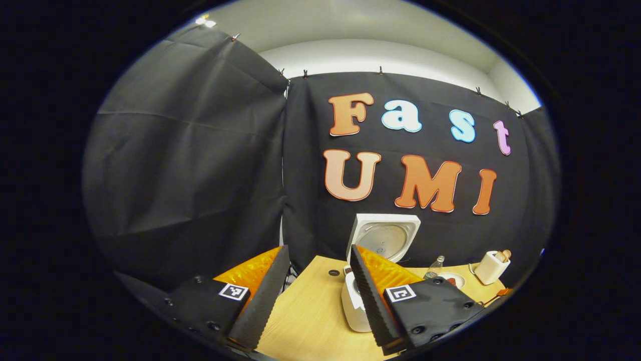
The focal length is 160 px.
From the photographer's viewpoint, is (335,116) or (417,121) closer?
(417,121)

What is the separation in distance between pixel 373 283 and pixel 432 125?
2.901ft

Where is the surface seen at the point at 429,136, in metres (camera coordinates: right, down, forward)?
(0.550, -0.264, 0.651)

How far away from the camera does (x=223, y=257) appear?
551mm

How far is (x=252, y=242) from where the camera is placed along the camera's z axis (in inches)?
29.12

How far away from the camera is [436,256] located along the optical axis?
24.81 inches

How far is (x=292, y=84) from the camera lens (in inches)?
34.21

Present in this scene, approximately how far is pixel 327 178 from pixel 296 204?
28.0 centimetres

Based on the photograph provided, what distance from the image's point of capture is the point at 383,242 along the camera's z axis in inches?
16.57

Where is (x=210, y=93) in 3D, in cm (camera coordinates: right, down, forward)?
(-43.2, -38.9, 41.1)

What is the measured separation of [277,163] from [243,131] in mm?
320

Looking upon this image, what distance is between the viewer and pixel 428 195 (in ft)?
2.183

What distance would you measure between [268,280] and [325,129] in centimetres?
85.8

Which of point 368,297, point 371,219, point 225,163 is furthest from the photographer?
point 225,163

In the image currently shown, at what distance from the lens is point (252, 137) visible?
0.684 meters

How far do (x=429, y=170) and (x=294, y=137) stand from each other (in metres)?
0.772

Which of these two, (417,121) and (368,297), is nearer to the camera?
(368,297)

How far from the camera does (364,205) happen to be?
2.581 feet

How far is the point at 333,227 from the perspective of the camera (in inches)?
34.73

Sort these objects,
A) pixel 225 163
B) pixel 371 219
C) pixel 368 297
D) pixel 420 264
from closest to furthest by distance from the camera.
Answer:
pixel 368 297 → pixel 371 219 → pixel 225 163 → pixel 420 264

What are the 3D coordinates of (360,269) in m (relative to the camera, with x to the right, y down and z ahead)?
(0.029, 0.073, 0.099)

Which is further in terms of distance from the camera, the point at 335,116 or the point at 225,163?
the point at 335,116

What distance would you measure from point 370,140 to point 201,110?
2.555ft
